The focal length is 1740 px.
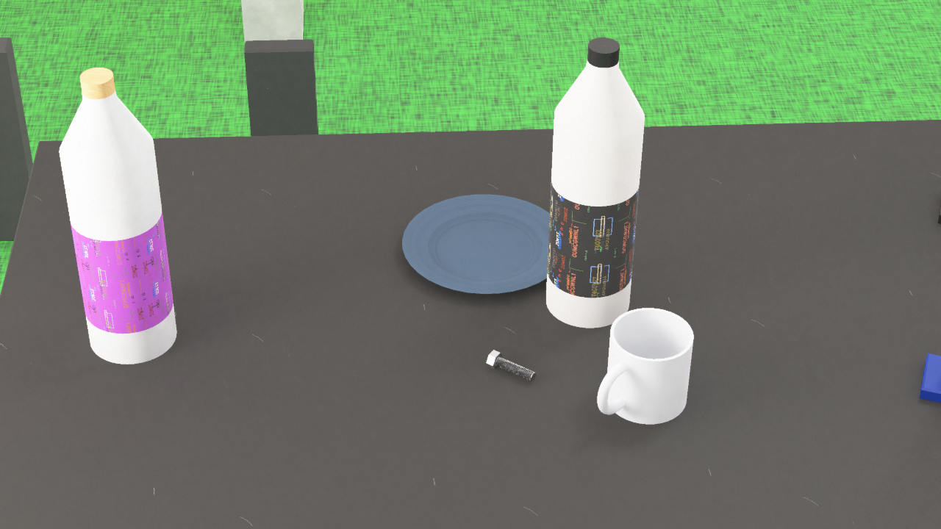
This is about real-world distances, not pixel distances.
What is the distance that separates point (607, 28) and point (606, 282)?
220.8 cm

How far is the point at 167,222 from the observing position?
1943mm

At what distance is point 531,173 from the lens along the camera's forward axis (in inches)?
79.82

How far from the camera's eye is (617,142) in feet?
5.469

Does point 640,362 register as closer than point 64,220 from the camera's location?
Yes

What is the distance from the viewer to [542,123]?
359.0cm

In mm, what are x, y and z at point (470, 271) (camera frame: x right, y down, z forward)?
(0, 7, 1871)

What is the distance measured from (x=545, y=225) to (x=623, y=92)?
295mm

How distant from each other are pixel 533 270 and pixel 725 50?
2082mm

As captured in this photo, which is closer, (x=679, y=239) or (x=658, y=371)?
(x=658, y=371)

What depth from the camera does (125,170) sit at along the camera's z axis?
1616mm

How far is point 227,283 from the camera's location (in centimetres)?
185.7

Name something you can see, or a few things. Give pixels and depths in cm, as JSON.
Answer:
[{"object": "plate", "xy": [479, 243], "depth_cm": 191.1}, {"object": "bottle", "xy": [117, 226], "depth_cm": 164.9}]

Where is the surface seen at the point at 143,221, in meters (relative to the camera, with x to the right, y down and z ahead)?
(-0.312, -0.041, 1.662)

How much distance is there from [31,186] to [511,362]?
629mm

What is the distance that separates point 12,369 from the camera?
1744mm

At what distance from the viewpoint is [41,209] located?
6.434 ft
